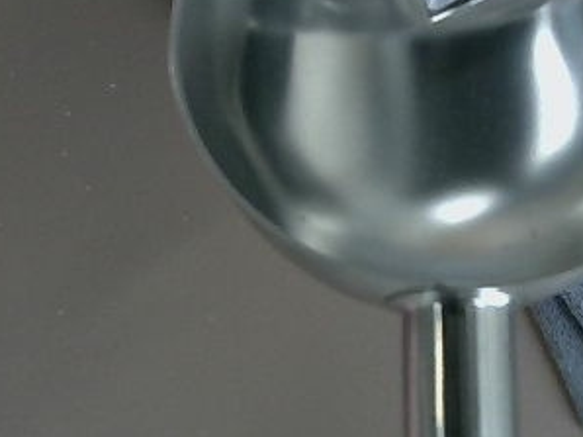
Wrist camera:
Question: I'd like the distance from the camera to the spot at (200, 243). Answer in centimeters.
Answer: 32.7 centimeters

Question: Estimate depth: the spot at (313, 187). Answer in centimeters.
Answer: 11.8 centimeters

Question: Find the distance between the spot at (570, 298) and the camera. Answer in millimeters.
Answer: 307 millimeters

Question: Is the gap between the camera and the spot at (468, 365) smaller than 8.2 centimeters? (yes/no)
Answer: No

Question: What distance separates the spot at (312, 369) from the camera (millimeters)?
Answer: 327 millimeters

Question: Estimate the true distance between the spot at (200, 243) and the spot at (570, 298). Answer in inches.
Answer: 5.2 inches

